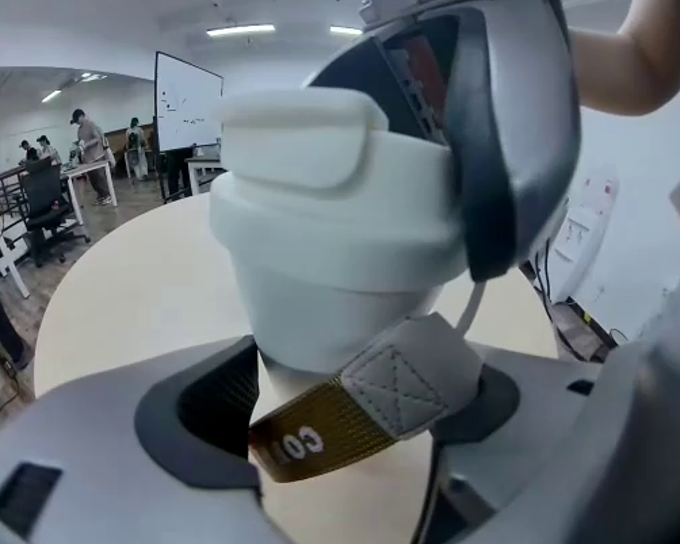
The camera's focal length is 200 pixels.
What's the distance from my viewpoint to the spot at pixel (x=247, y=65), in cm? ~272.8 cm.
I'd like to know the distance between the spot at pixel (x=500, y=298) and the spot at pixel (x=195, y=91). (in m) ~2.721 m.
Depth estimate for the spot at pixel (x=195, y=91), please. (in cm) ~128.6 cm.
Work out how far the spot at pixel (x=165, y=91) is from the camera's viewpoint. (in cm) ~95.1 cm.
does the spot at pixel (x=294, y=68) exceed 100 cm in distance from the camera Yes.
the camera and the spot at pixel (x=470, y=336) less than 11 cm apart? No.
